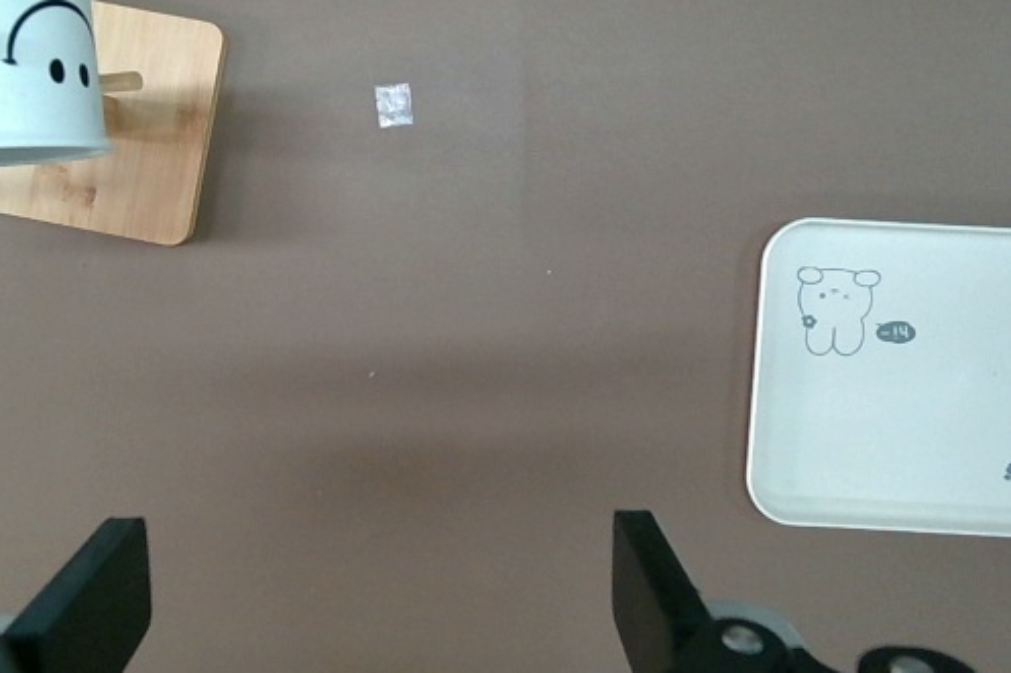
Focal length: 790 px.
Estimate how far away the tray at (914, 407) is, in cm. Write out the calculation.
Physical size ≈ 21.7 cm
Edges: (911, 529), (928, 226)
Size in pixels = sqrt((928 - 911)^2 + (529 - 226)^2) = 303 px
Depth = focal length * physical size / size in pixels = 790 * 21.7 / 303 = 56.6 cm
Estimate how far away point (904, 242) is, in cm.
55.2
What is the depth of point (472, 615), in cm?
57.3
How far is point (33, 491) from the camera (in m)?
0.576
